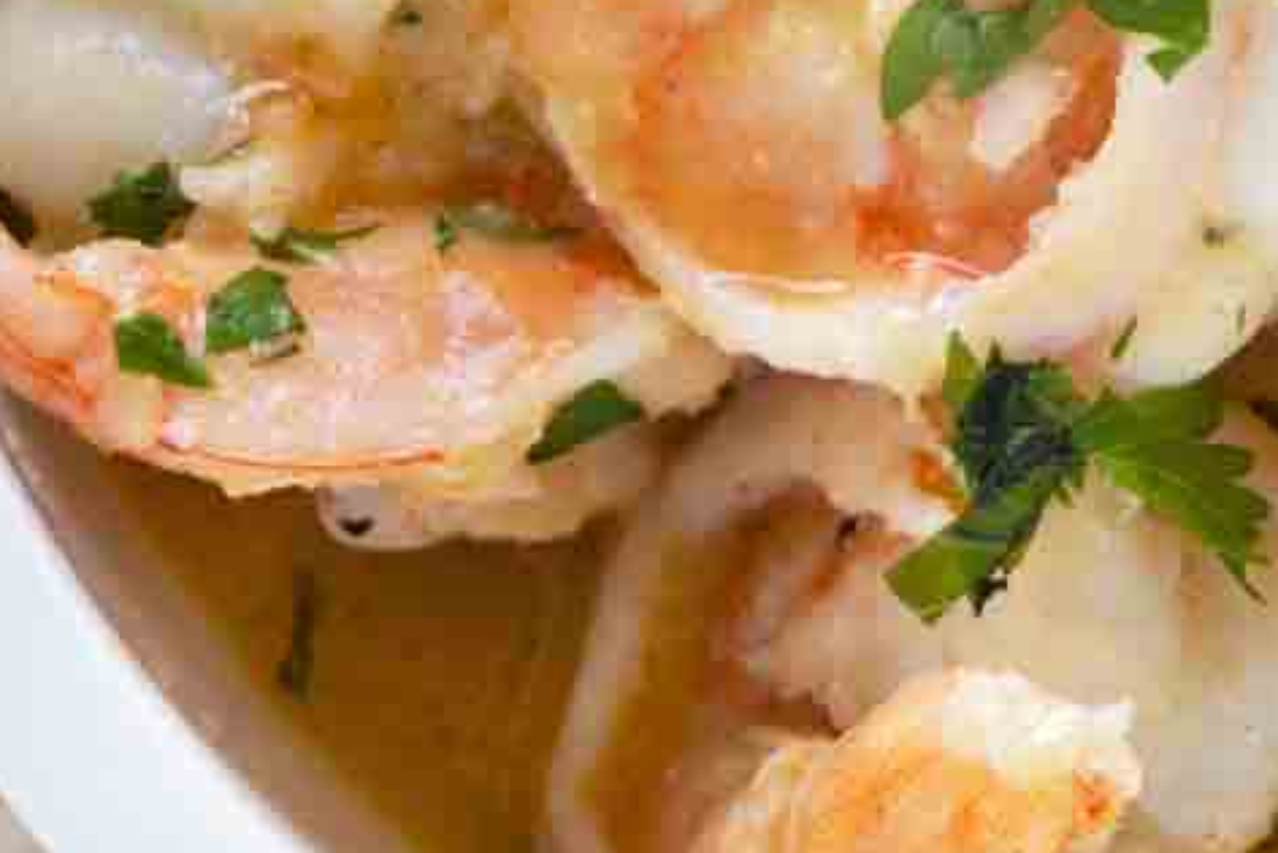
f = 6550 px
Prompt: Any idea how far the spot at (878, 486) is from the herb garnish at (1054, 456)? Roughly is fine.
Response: 1 cm

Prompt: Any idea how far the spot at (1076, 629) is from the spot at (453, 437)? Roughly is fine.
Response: 3 cm

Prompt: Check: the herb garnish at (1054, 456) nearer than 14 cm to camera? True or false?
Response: False

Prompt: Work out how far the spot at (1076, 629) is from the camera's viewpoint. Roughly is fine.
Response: 27 cm

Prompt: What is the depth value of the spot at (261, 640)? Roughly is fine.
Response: 29 cm

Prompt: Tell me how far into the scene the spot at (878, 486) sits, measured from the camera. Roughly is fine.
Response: 27 cm

